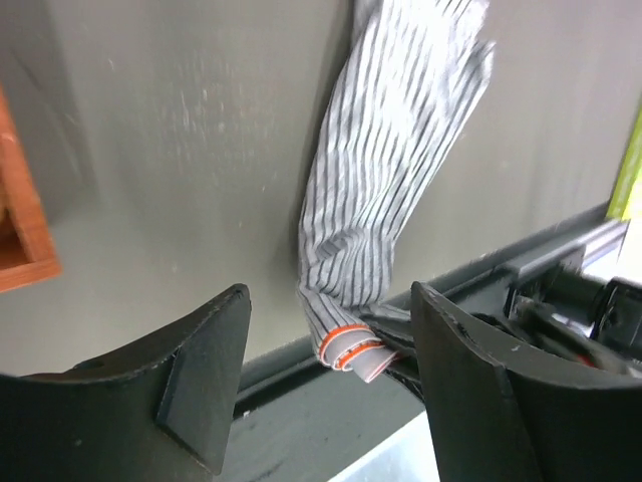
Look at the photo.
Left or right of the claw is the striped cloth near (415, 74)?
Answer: right
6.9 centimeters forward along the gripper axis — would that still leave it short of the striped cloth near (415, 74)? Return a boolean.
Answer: true
